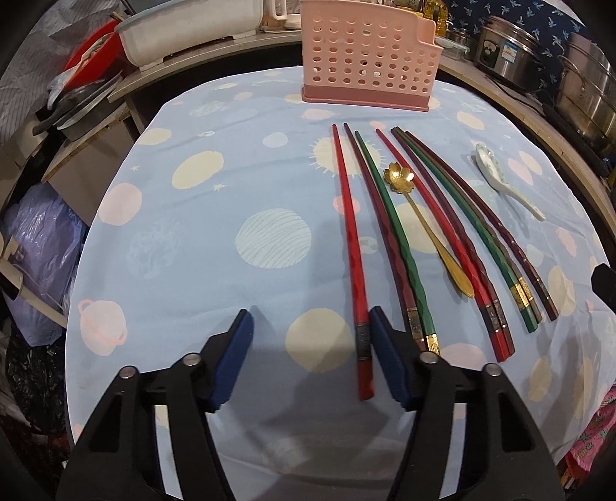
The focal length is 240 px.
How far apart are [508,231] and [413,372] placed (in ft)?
0.531

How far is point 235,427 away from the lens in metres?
0.091

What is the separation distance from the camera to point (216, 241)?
0.149 metres

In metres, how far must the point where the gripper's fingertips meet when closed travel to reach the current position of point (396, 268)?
0.057

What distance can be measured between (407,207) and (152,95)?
62.4 centimetres

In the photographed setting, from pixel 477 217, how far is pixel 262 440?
0.690ft

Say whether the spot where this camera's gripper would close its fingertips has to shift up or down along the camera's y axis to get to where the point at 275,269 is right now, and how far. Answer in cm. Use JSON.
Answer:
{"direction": "up", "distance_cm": 2.4}

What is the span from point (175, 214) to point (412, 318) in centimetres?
18.0

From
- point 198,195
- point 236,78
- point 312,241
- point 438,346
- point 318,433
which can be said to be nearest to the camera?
point 318,433

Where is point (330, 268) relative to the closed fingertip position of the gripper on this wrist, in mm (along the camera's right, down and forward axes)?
(13, -24, 8)

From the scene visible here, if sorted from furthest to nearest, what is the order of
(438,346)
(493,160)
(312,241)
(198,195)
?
(493,160) > (198,195) > (312,241) > (438,346)

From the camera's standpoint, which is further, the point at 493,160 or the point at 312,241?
the point at 493,160

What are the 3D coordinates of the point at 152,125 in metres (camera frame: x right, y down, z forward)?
(-0.225, -0.180, 0.253)

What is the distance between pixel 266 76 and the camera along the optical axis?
0.341 meters

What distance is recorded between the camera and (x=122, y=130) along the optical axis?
0.407 meters

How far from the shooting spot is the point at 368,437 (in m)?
0.087

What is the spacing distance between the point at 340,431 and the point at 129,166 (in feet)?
0.966

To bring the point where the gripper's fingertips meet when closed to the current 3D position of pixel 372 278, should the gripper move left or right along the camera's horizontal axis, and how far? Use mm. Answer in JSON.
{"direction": "right", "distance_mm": 37}

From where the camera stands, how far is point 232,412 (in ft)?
0.311

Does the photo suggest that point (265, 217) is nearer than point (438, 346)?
No

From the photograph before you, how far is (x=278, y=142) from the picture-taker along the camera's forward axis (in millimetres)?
208

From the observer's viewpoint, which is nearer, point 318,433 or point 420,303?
point 318,433

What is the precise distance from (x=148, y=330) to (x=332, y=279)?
118 mm

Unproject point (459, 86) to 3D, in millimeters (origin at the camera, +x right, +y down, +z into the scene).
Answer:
(384, -418, 400)

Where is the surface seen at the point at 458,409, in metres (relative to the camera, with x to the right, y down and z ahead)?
(0.082, 0.087, 0.089)

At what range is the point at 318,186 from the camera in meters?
0.174

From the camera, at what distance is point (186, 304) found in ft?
0.413
